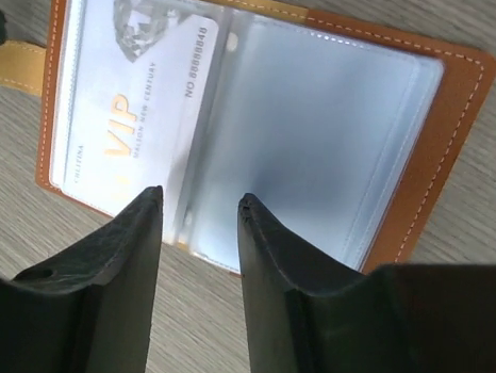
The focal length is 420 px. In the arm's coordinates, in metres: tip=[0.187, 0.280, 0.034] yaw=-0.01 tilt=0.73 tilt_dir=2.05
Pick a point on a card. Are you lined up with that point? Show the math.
Card: at (146, 51)
Spot straight below the gripper: (207, 192)
Error right in the image ≈ -0.024 m
Error up in the image ≈ 0.052 m
Image right, in the arm's axes = (cos(yaw), sin(yaw)) = (cos(-0.01), sin(-0.01)) = (1.000, -0.010)
Image up, in the arm's axes = (-sin(yaw), cos(yaw)) = (0.010, 1.000)
Move = error right × image right + error up × image up = -0.024 × (1.000, -0.010) + 0.052 × (0.010, 1.000) = (-0.023, 0.052) m
Target = tip + move = (0.187, 0.280) + (-0.023, 0.052) = (0.164, 0.332) m
Length of the move = √((-0.023)² + 0.052²) = 0.057 m
Lined up (within 0.02 m)? 0.057 ≥ 0.02, so no
